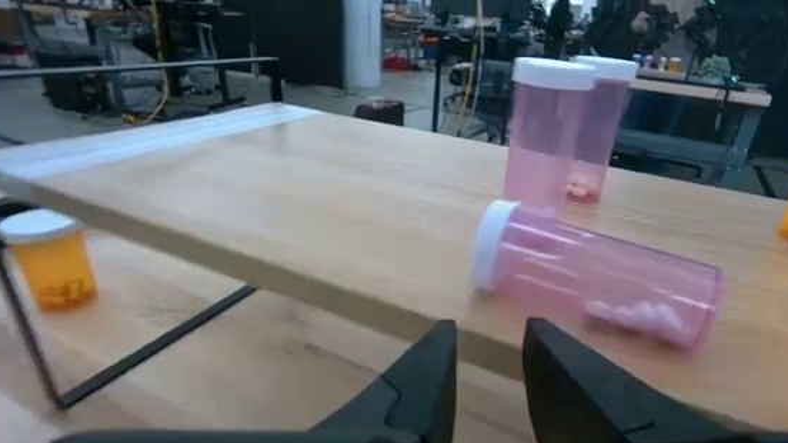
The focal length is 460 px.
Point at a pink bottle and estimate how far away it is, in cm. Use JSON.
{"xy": [570, 270], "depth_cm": 13.9}
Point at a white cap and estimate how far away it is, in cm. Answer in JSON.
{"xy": [550, 73], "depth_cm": 14.4}
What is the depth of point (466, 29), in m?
2.890
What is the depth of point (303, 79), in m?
5.086
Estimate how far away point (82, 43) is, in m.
3.562
